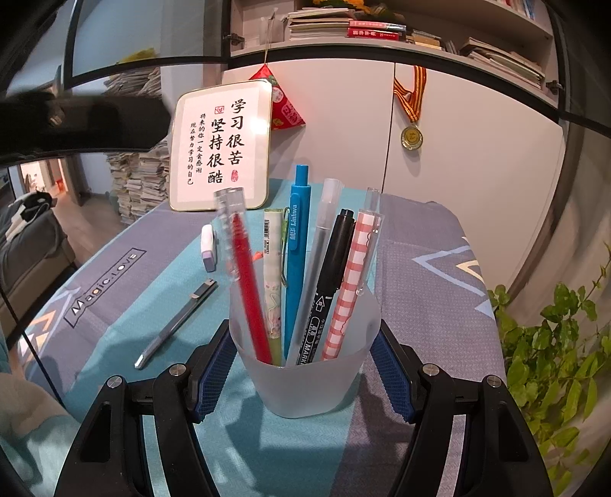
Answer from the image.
Q: Nearer to camera: the red pen at pixel x=248, y=291, or pixel x=177, y=176?
[A] the red pen at pixel x=248, y=291
[B] pixel x=177, y=176
A: [A]
Q: Find the distance between the frosted plastic pen cup at pixel x=306, y=382 and the camera.
[A] 9.5 cm
[B] 5.9 cm
A: [A]
Q: What's the depth to the framed calligraphy sign at pixel x=222, y=145?
[A] 35.1 cm
[B] 17.8 cm
A: [A]
Q: Does the black marker at pixel x=328, y=283 fall at a range of less than 28 cm from the camera?
[A] Yes
[B] No
A: [A]
